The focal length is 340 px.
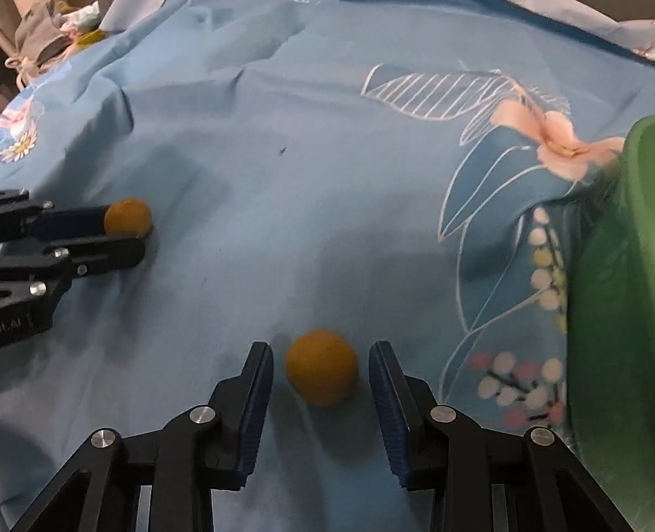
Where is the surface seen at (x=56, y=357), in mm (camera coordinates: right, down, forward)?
(-144, 50, 134)

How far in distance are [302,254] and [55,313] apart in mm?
147

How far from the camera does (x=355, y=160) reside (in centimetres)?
18.1

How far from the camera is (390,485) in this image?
99mm

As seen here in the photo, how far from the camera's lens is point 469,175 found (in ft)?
0.51

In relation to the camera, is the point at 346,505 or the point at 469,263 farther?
the point at 469,263

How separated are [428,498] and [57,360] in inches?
7.29

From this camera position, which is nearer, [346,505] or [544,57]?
[346,505]

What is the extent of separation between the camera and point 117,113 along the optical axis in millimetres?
205

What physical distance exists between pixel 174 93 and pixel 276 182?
4.48 inches

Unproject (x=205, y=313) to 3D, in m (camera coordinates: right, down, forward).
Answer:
(-0.054, 0.021, 0.144)

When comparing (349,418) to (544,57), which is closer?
(349,418)

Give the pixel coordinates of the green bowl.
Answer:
(616, 325)

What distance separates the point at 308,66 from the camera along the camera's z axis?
19.3 cm

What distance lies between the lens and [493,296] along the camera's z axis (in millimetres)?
122

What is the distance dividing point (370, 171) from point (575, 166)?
0.11 metres

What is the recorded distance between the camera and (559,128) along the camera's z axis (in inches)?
6.81

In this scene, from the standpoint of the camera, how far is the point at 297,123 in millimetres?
195
